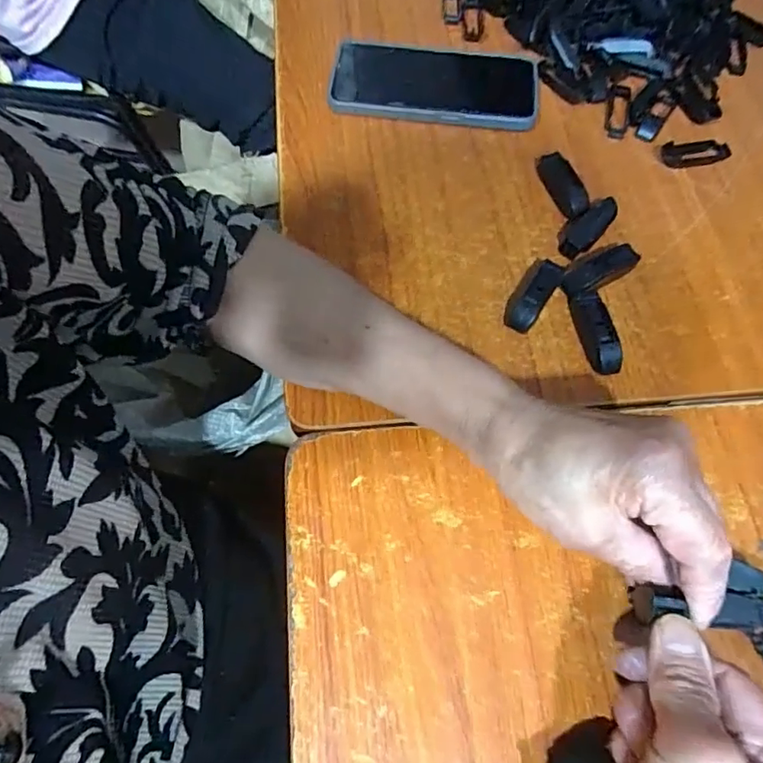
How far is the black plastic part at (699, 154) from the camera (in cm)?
42.3
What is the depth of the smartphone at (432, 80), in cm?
43.9
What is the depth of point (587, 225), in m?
0.38
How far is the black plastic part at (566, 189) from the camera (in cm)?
40.0
